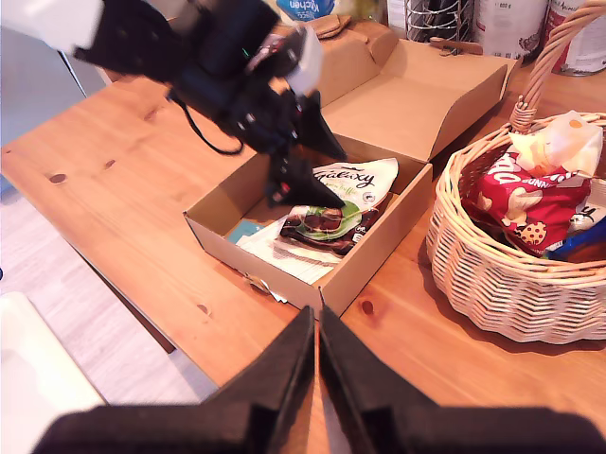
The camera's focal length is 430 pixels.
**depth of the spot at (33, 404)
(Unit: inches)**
Around 16.3in.

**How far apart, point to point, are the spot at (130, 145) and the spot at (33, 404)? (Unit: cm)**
Around 42.0cm.

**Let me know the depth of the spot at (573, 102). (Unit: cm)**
Around 59.3cm.

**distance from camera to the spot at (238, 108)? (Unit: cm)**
Around 38.9cm.

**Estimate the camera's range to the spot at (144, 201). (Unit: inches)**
Around 23.5in.

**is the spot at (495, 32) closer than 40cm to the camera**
No.

